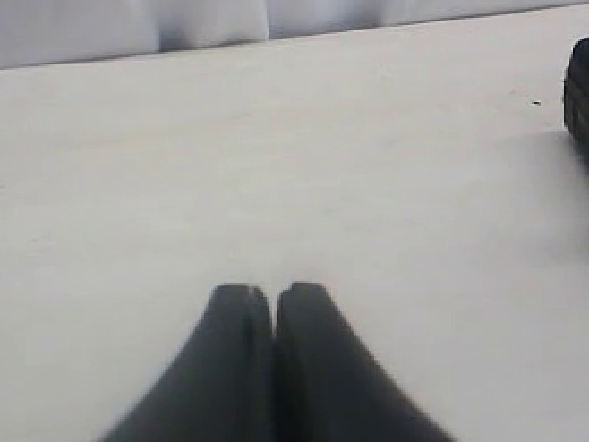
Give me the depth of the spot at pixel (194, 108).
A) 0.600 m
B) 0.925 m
A
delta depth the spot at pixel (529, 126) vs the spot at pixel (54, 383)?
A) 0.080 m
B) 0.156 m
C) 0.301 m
B
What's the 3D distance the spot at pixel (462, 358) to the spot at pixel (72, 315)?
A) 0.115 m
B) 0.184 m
B
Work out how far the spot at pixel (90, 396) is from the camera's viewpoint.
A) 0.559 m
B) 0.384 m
B
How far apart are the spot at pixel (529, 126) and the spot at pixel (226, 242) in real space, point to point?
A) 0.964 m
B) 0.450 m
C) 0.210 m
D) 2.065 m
C
